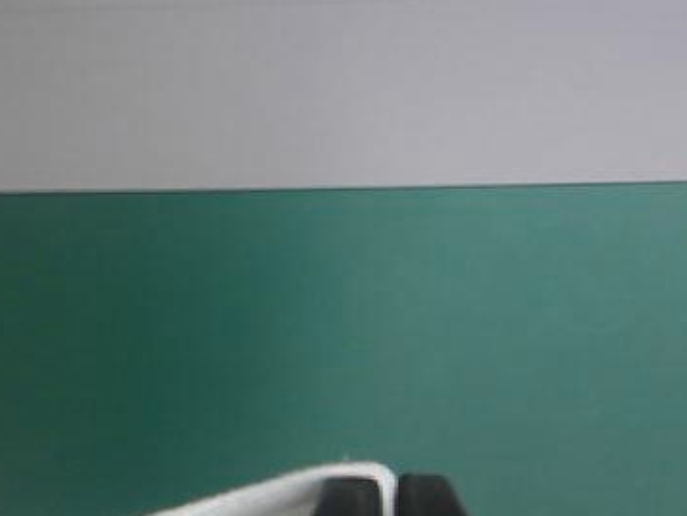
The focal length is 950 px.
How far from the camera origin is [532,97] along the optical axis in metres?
0.84

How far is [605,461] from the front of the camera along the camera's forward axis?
0.58 m

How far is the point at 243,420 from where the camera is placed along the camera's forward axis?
2.055 ft

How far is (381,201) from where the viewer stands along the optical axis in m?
0.77

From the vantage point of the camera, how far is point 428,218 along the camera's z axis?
74.9cm

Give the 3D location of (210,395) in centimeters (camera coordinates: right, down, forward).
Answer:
(-9.0, 9.3, 64.3)

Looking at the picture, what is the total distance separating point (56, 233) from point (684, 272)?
483 millimetres

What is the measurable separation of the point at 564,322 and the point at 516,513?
0.16m

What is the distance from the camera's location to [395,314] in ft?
2.23

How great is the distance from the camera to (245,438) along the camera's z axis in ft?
2.02

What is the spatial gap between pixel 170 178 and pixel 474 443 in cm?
35.6

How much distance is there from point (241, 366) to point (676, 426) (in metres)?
0.29

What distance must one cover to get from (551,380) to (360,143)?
0.29m

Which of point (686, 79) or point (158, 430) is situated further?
point (686, 79)

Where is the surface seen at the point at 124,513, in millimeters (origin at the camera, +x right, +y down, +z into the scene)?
(-134, 157, 584)

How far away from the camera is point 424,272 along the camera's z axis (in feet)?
2.33

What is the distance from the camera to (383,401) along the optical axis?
627 mm

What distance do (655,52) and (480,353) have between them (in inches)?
15.18

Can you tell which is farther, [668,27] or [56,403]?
[668,27]

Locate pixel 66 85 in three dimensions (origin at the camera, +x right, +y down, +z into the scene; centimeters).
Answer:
(-25.6, -15.9, 89.9)
